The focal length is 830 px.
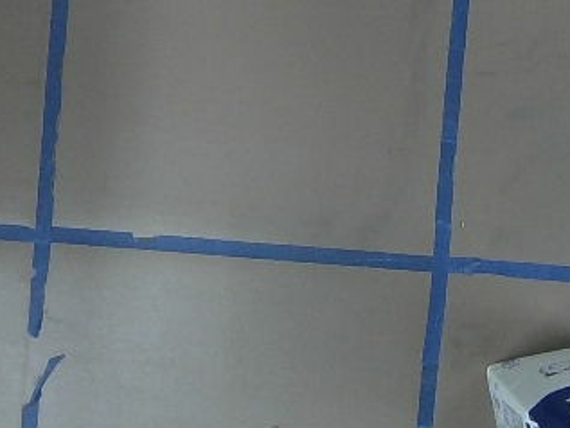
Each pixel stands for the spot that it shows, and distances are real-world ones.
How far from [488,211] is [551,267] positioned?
0.053 meters

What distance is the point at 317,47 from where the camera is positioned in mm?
508

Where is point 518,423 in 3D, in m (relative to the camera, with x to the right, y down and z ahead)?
(0.122, 0.110, 0.429)

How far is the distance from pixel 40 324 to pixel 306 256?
16.9 centimetres

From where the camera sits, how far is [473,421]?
20.31 inches

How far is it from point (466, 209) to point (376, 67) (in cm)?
10.4

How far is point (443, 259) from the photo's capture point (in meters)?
0.510

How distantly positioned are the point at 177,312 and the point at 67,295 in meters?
0.068

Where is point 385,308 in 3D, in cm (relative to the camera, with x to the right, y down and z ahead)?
(6.3, 5.9, 51.6)

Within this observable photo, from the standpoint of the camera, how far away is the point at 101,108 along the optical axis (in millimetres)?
522

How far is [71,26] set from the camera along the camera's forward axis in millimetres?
520

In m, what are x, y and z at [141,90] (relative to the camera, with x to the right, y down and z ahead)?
(-0.087, -0.075, 0.519)

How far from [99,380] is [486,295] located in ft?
0.806

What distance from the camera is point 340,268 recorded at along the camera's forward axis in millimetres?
516

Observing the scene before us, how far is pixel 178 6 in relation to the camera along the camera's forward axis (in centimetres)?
51.3

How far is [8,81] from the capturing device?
52.5 cm

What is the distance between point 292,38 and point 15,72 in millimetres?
169

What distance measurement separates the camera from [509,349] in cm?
51.1
